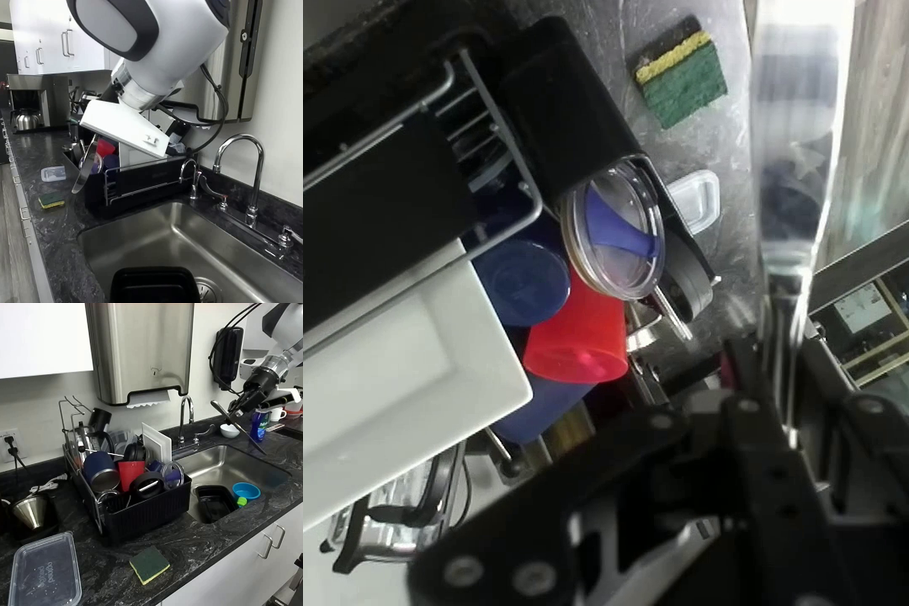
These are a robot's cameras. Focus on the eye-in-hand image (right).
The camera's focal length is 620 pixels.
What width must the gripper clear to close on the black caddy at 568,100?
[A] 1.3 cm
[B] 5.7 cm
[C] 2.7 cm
B
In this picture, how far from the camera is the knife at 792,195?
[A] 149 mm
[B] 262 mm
A
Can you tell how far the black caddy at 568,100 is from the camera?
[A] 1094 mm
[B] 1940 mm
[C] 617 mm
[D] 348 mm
D
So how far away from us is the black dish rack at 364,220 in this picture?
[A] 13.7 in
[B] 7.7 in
A
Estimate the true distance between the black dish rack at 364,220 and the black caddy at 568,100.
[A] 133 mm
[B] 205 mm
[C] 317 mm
A
